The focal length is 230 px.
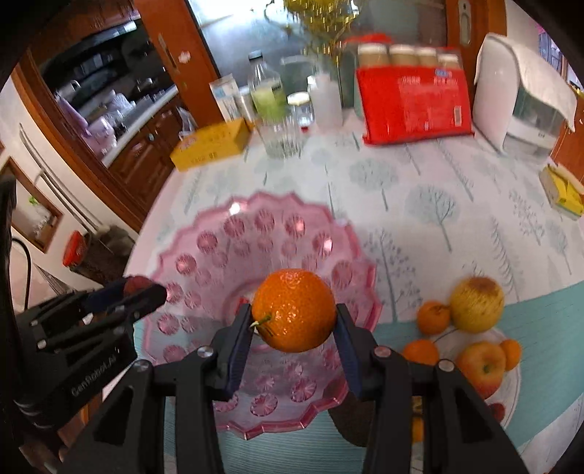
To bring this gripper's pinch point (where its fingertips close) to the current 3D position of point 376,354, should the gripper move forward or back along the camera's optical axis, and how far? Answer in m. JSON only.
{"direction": "back", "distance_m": 0.057}

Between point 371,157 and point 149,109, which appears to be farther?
point 149,109

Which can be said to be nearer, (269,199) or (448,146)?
(269,199)

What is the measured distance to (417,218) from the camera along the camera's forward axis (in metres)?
0.290

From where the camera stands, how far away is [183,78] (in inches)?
16.61

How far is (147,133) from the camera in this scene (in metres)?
1.073

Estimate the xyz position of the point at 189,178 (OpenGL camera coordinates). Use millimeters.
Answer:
(-243, 171, -463)

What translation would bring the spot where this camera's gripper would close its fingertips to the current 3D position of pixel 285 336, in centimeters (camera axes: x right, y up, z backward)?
(-0.4, -0.2, 3.5)

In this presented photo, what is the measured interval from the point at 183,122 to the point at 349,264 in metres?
1.795

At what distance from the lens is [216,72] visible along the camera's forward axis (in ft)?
1.368

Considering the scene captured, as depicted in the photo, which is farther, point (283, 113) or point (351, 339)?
point (283, 113)

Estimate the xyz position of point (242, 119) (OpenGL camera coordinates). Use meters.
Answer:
(-0.121, 0.315, -0.457)

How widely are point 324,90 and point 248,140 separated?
0.706 feet

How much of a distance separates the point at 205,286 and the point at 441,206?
1.221 ft

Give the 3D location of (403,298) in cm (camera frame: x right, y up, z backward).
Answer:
(13.4, -5.7, -24.3)

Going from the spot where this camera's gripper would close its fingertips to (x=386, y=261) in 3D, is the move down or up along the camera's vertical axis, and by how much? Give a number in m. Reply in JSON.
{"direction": "up", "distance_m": 0.023}

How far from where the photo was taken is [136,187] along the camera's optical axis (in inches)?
41.48

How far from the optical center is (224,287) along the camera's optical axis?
294 millimetres

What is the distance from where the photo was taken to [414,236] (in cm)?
27.8

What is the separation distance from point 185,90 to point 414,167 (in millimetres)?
622

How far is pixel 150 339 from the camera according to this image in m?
0.216

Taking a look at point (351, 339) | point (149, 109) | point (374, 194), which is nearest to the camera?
point (351, 339)

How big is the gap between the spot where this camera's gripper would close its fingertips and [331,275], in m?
0.119

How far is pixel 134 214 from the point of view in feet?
3.263

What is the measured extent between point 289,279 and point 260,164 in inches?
14.54

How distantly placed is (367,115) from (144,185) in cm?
132.6

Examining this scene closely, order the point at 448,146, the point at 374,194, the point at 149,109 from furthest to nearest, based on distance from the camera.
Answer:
the point at 149,109 → the point at 448,146 → the point at 374,194
